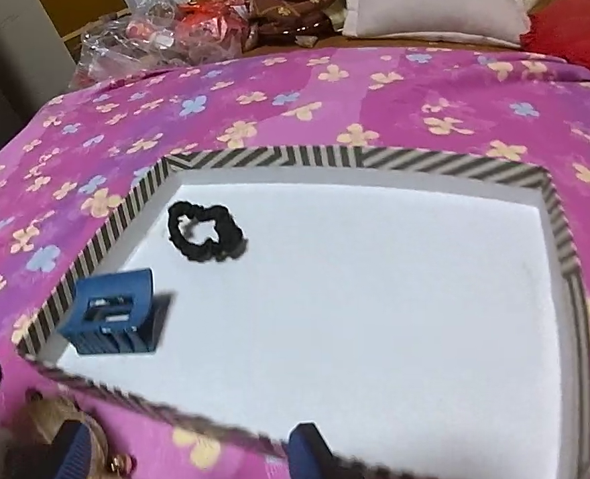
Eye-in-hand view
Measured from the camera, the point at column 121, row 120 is 61.9 cm away.
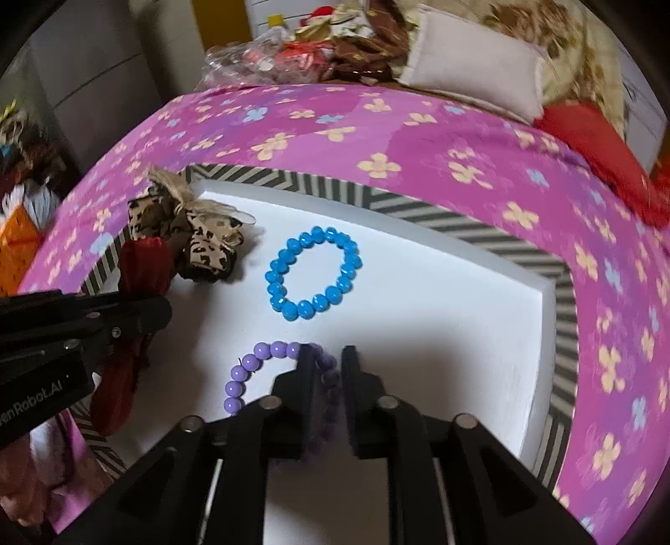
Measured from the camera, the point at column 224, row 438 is 6.7 cm away.
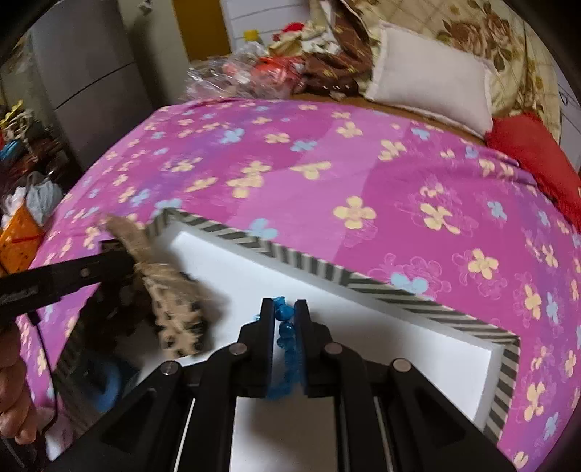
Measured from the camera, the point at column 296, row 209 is 22.1 cm away.
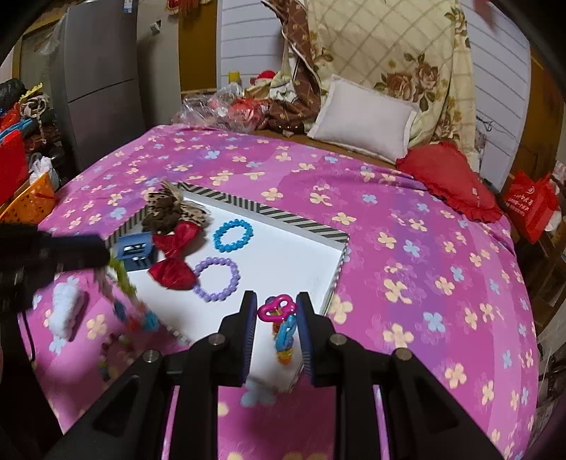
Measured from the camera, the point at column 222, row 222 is 36.0 cm away.
